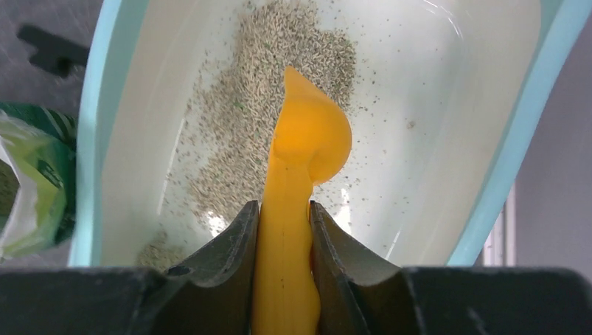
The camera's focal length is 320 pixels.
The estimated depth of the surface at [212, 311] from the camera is 2.1 inches.
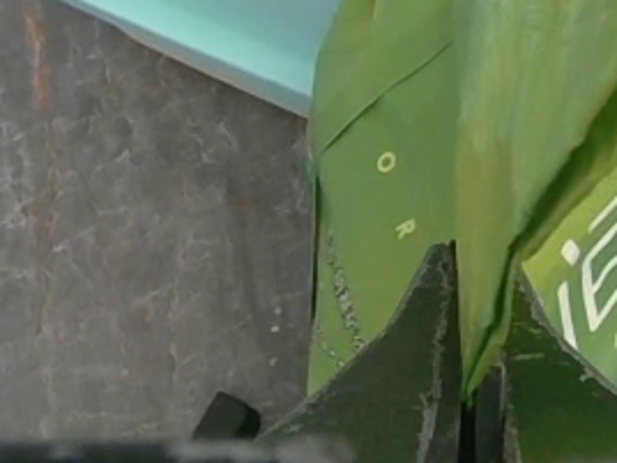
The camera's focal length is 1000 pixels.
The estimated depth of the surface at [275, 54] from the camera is 13.6 inches.
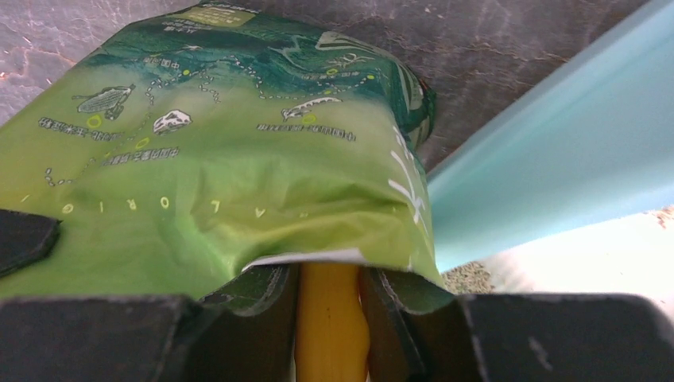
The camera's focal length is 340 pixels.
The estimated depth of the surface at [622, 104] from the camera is 5.6 inches.
